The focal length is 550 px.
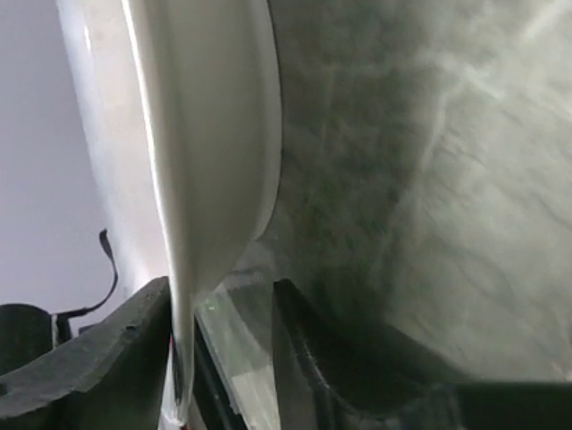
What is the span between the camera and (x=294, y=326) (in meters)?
0.105

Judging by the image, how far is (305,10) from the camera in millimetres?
116

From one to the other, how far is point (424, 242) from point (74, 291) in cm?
65.7

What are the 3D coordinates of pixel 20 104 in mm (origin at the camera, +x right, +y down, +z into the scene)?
(-269, -111, 528)

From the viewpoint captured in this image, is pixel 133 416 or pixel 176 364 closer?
pixel 133 416

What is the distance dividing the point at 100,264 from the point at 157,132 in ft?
2.006

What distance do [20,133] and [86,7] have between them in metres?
0.384

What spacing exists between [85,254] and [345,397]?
25.05 inches

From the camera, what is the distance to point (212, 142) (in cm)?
11.6

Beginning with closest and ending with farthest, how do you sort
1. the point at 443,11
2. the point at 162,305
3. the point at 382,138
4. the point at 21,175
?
the point at 443,11
the point at 382,138
the point at 162,305
the point at 21,175

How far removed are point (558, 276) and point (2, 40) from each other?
54.6 centimetres

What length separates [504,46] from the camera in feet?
0.229

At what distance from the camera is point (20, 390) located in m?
0.070

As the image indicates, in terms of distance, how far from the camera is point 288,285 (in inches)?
5.29

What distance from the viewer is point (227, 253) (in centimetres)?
13.7

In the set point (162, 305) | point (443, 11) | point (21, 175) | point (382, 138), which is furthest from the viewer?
point (21, 175)

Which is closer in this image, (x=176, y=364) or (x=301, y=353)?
(x=301, y=353)

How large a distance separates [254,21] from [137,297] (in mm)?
69

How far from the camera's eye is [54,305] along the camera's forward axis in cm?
67.2

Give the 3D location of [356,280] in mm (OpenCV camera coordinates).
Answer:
(15, 14, 119)

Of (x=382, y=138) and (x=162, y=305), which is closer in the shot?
(x=382, y=138)

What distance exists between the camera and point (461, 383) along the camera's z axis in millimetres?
92

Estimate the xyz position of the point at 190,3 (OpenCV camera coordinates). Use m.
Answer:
(-0.020, -0.043, 0.110)
